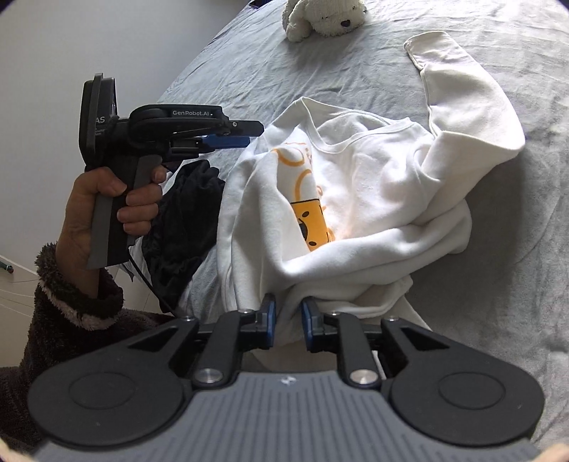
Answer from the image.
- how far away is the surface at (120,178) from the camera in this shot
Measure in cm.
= 19.6
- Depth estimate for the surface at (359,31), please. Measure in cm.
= 37.5
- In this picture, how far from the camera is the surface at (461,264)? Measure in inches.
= 6.4
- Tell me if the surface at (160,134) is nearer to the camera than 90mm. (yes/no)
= no
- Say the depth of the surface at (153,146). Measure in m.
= 0.199
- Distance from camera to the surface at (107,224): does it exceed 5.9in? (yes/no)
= yes
